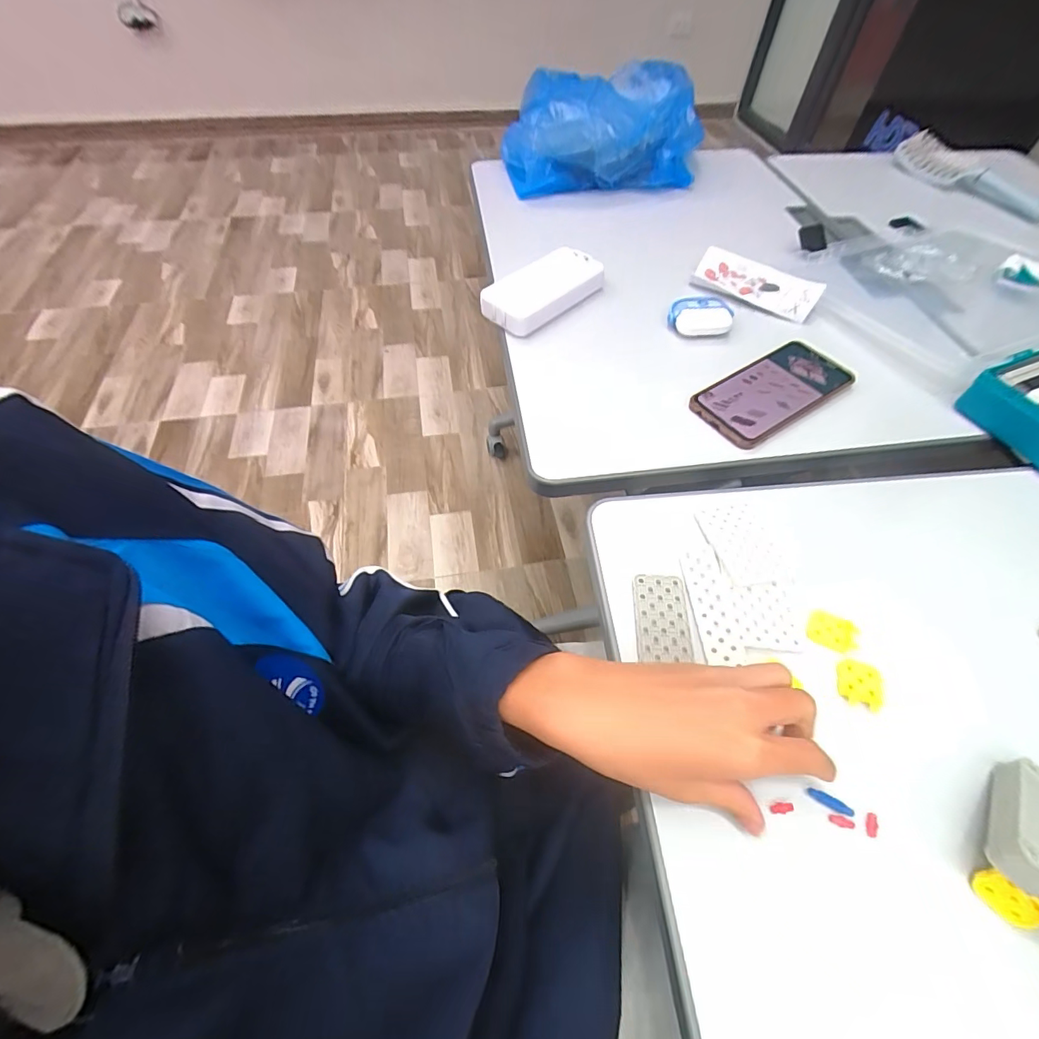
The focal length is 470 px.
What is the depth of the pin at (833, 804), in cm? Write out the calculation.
Edge pixels: (806, 789), (854, 817)
Actual span: about 3.2 cm
Span in the image = sqrt((854 - 806)^2 + (817 - 789)^2) = 56 px
Depth = focal length * actual span / span in the image = 470 * 3.2 / 56 = 26.9 cm
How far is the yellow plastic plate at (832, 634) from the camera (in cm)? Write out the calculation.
Edge pixels: (806, 622), (858, 643)
Actual span: about 3.8 cm
Span in the image = sqrt((858 - 806)^2 + (643 - 622)^2) = 56 px
Depth = focal length * actual span / span in the image = 470 * 3.8 / 56 = 31.9 cm
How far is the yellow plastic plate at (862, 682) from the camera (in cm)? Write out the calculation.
Edge pixels: (839, 661), (878, 711)
Actual span: about 4.1 cm
Span in the image = sqrt((878 - 839)^2 + (711 - 661)^2) = 63 px
Depth = focal length * actual span / span in the image = 470 * 4.1 / 63 = 30.6 cm
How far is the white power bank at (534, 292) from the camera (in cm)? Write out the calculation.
Edge pixels: (489, 320), (594, 258)
Actual span: about 13.8 cm
Span in the image = sqrt((594 - 489)^2 + (320 - 258)^2) = 122 px
Depth = focal length * actual span / span in the image = 470 * 13.8 / 122 = 53.2 cm
